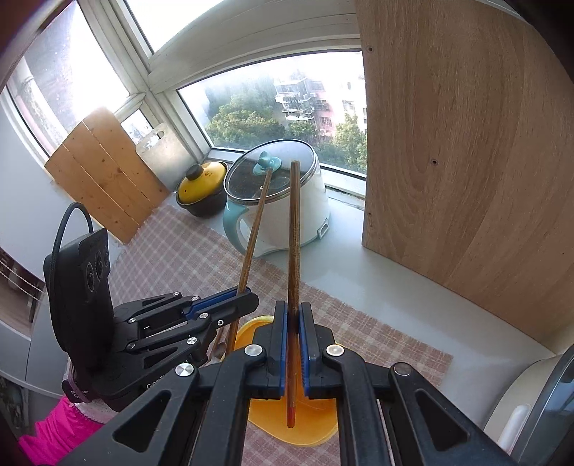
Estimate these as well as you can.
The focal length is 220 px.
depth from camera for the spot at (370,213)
13.0 in.
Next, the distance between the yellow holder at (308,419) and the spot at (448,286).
12.0 in.
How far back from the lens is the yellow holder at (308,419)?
8.7 in.
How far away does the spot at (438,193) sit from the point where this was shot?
8.7 in.
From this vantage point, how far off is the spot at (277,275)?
16.3 in.
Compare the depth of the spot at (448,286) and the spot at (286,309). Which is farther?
The spot at (448,286).
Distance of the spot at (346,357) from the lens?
2.9 in.
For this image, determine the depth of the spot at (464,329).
10.3 in.
